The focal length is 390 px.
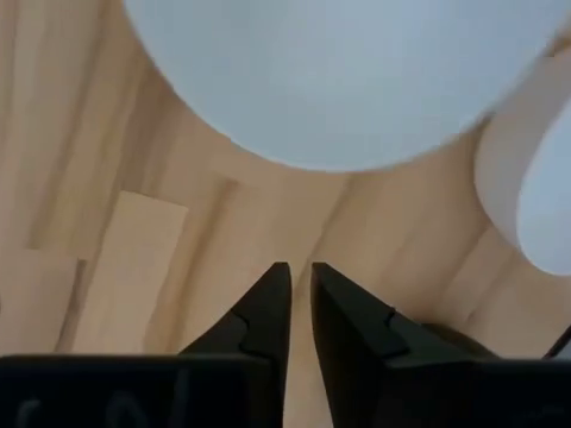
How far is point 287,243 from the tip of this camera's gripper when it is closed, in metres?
0.152

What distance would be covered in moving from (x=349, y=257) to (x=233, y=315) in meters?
0.219

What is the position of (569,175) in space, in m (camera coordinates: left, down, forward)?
(-0.218, -0.030, 0.301)

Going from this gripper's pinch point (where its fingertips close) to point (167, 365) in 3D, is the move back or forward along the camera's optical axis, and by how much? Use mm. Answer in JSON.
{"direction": "back", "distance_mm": 75}

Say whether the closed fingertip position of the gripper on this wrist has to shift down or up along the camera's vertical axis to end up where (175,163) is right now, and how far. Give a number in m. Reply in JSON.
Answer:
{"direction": "up", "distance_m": 0.048}

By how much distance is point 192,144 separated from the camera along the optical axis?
0.696 feet

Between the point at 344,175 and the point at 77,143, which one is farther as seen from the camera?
the point at 344,175

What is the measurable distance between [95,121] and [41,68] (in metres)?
0.033

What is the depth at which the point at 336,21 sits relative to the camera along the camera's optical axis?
0.189 meters

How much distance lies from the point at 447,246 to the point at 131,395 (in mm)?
310

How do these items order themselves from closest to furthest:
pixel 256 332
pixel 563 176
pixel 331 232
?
1. pixel 256 332
2. pixel 331 232
3. pixel 563 176

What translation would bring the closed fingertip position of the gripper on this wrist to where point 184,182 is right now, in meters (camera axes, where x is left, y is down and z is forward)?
(0.064, -0.038, 0.111)

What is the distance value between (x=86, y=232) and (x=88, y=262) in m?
0.021

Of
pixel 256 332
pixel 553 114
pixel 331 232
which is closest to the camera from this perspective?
pixel 256 332

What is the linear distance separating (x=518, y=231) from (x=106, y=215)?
248mm

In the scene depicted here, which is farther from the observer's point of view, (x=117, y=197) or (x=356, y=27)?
(x=117, y=197)

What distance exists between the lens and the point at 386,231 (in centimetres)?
28.2

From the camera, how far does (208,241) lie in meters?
0.243

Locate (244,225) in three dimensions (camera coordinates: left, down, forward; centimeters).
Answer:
(2.6, 0.7, 24.6)

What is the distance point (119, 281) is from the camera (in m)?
0.237

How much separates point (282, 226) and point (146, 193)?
3.46 inches

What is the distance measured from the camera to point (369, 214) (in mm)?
271

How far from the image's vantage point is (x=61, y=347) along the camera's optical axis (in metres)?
0.248

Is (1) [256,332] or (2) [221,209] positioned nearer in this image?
(1) [256,332]

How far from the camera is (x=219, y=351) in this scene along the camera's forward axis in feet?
0.195

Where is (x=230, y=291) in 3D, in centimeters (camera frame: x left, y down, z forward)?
(3.9, 5.4, 26.7)

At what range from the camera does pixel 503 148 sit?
0.245 metres
